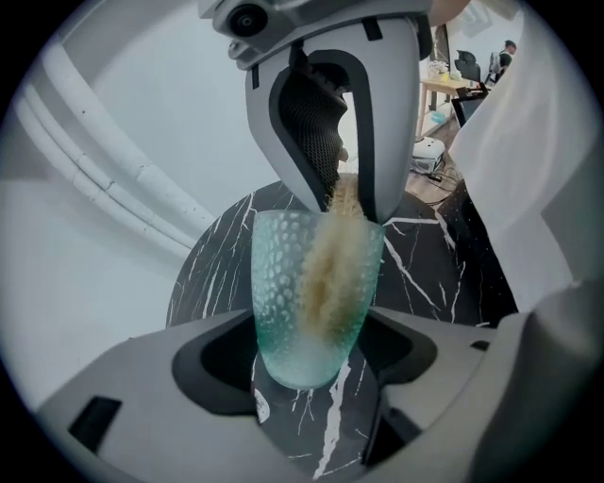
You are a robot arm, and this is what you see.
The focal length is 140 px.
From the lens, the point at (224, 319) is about 0.082 meters away.
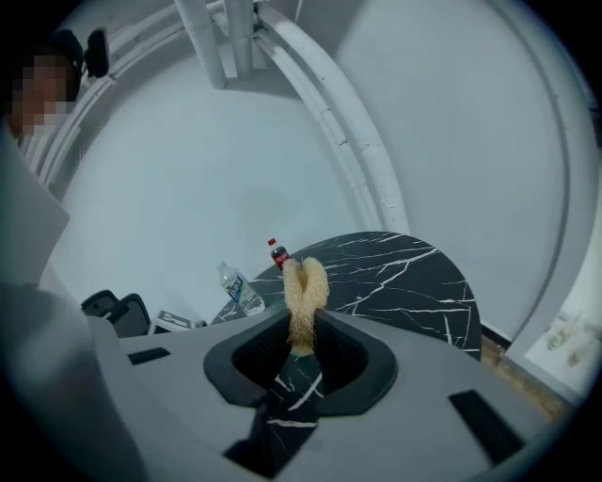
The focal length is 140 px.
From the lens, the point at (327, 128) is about 0.525 meters away.
